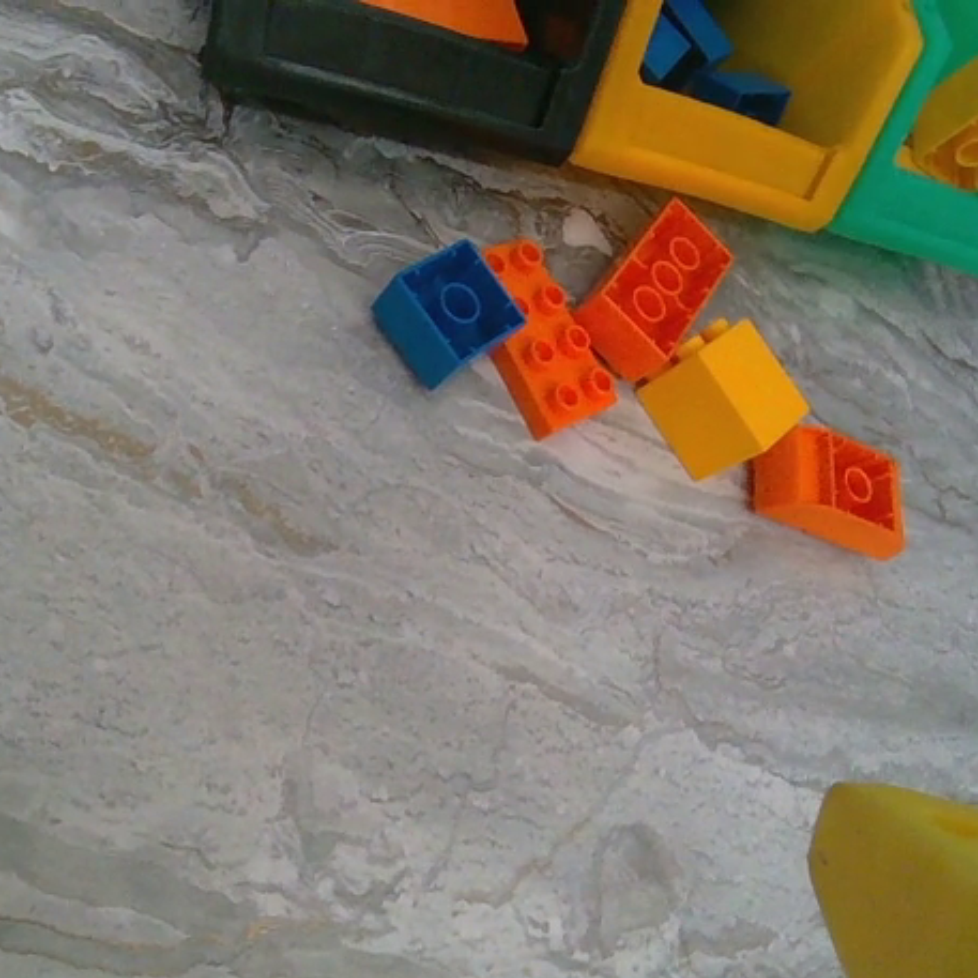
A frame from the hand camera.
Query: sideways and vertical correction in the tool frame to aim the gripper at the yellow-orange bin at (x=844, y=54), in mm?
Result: right 167; up 93
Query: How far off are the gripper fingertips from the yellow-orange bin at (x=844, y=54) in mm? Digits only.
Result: 341
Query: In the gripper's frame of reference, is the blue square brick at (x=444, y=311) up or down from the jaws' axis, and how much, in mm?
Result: up 20
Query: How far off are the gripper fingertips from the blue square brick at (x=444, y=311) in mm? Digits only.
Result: 177
